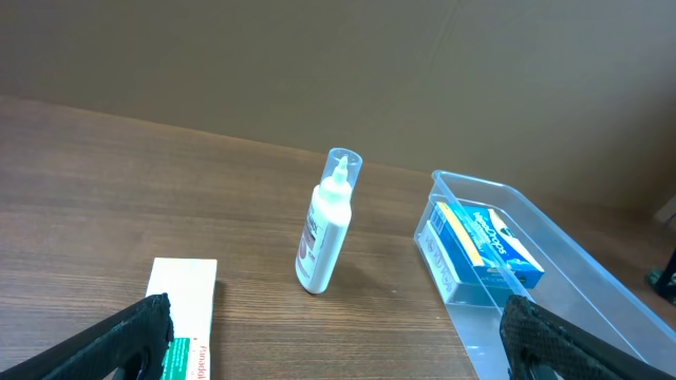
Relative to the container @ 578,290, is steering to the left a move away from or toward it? Away from
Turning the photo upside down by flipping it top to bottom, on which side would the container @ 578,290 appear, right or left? Right
